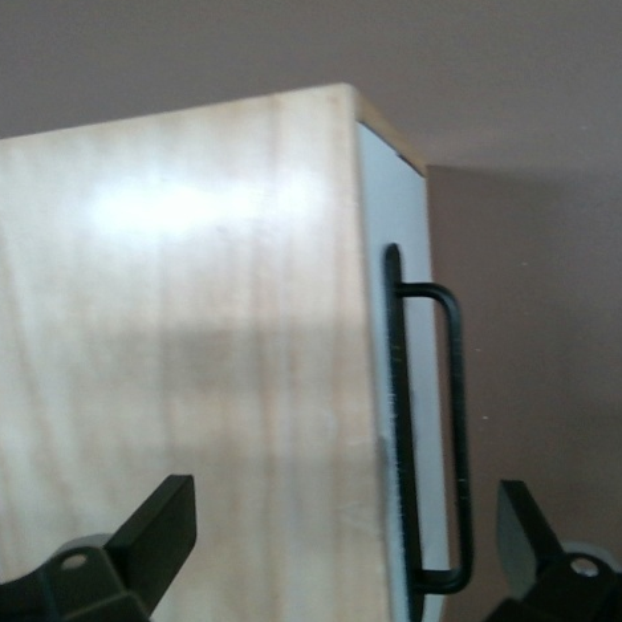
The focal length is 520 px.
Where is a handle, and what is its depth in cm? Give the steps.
Location: (423, 581)
Opposite edges: (422, 282), (441, 595)
Size in the image = sqrt((441 - 422)^2 + (595 - 282)^2) = 314 px
True size: about 15.8 cm
Distance = focal length * true size / size in the image = 520 * 15.8 / 314 = 26.2 cm
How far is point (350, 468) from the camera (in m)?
0.221
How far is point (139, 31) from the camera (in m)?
0.456
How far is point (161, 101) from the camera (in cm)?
45.9
